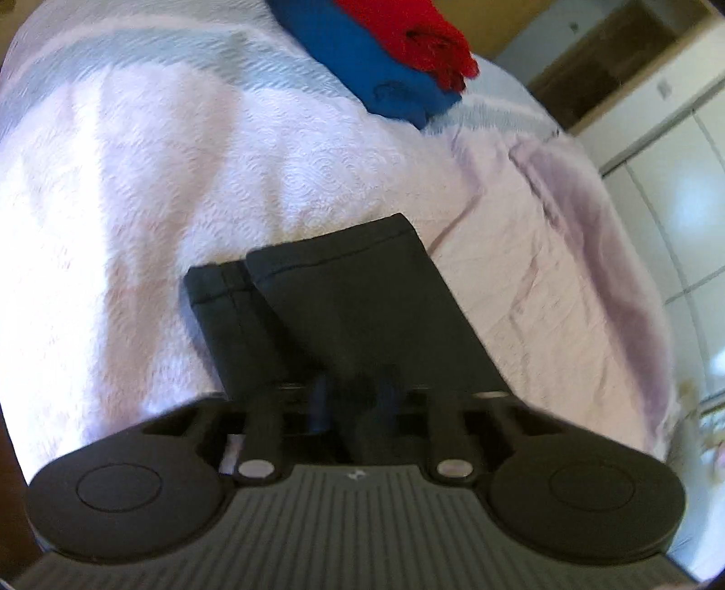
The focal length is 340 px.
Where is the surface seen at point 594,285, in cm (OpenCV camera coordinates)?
(38.7, -1.8, 47.5)

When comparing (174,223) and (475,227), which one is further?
(475,227)

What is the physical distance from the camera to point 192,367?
13.5 cm

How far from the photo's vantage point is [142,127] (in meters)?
0.144

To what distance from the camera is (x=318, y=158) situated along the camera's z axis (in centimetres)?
23.6

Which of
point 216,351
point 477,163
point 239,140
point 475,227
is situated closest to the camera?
point 216,351

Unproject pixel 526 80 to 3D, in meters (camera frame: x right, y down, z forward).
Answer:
(1.187, -1.564, 1.910)

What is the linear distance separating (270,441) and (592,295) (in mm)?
546

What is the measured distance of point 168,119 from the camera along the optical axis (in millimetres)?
156

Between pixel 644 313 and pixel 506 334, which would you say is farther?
pixel 644 313

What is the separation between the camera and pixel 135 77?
144 mm

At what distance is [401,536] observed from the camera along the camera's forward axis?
0.147ft

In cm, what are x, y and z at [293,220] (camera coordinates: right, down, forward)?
(-4.2, -4.6, 20.3)

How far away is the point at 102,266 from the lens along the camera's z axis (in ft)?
0.387

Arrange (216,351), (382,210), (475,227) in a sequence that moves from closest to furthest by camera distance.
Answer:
(216,351) → (382,210) → (475,227)

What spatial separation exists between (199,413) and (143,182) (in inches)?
4.90

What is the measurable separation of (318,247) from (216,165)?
0.079 meters

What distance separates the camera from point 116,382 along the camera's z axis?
0.110 metres

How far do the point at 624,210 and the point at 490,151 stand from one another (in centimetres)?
153.7

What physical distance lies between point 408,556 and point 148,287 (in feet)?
0.472

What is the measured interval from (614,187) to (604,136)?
27.7 centimetres

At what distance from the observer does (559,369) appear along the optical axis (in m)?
0.321

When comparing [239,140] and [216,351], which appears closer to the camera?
[216,351]
